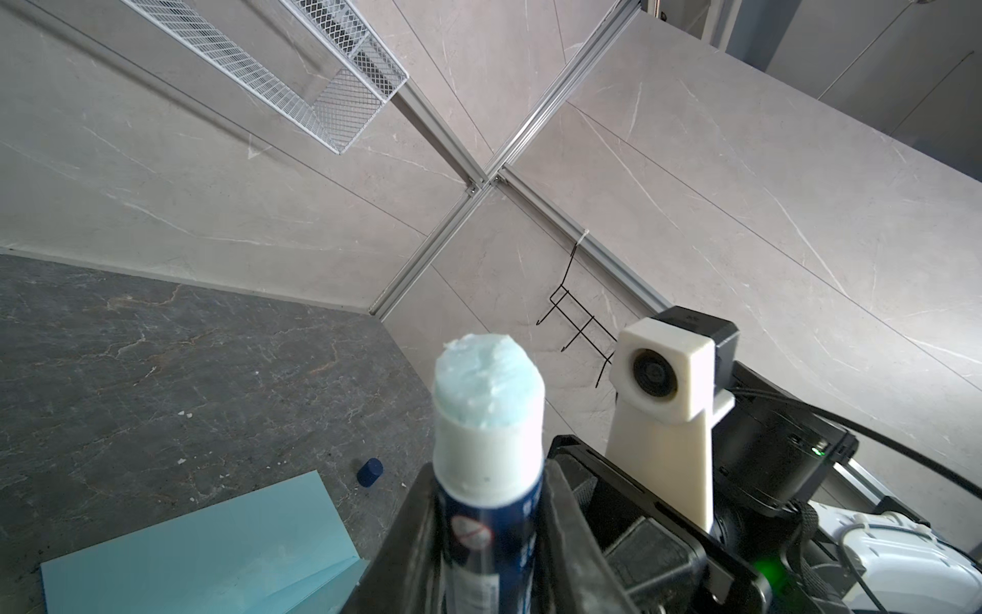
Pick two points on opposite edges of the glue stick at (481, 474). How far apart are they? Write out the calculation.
Actual size ≈ 2.2 cm
Endpoints: (435, 474), (541, 474)
Apparent size = 541 - 435 = 106 px
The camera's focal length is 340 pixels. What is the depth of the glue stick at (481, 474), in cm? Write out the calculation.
Depth = focal length · actual size / apparent size = 340 · 2.2 / 106 = 7.1 cm
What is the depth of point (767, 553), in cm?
20.2
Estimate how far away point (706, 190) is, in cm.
68.8
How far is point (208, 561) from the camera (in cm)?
29.0
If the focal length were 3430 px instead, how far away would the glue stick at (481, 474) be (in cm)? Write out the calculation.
Depth = focal length · actual size / apparent size = 3430 · 2.2 / 106 = 71.2 cm
